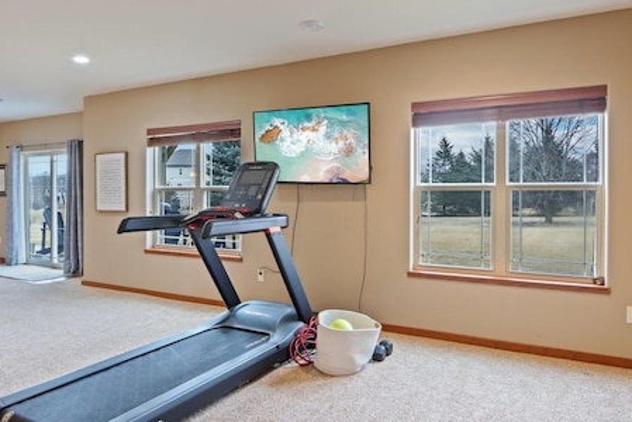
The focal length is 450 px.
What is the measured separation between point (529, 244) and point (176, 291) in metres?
3.77

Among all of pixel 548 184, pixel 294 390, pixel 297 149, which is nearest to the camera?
pixel 294 390

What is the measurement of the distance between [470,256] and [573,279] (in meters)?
0.77

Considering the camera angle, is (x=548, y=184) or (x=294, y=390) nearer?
(x=294, y=390)

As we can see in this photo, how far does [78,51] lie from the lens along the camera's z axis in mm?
4148

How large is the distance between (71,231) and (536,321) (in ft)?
20.5

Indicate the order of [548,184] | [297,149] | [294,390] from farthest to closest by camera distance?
[297,149], [548,184], [294,390]

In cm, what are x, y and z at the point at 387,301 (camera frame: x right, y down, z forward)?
(64, 80, 395)

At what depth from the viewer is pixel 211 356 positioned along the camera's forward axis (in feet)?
9.94

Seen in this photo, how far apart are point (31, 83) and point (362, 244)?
14.1 feet

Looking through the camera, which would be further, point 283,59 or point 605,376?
point 283,59

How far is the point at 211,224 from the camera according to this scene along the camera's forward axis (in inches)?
105

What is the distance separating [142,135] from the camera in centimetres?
546

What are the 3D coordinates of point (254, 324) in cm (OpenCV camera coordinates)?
(-48, 89, 360)

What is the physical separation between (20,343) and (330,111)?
317 centimetres

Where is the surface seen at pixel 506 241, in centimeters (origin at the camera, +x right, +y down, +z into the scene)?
(153, 24, 353)

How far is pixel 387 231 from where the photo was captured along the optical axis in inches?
154

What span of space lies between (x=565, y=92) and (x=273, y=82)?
2.61m

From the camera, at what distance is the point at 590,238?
3.26 metres

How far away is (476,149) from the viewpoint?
3665 millimetres

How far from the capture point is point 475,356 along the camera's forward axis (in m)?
3.31

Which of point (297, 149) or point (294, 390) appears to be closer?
point (294, 390)

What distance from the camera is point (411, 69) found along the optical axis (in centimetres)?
375
